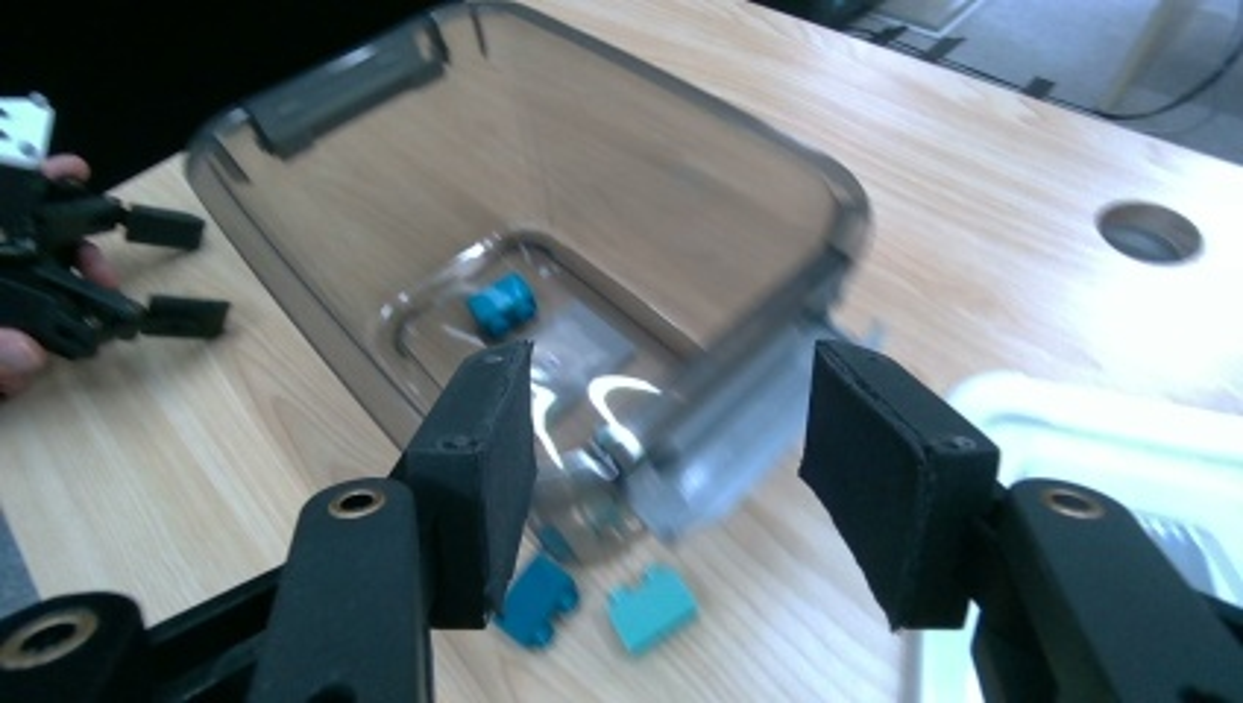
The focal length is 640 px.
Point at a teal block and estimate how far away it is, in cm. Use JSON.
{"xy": [655, 607], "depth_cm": 24.2}
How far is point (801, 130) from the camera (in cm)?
42.5
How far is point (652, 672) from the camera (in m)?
0.243
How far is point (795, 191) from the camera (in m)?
0.222
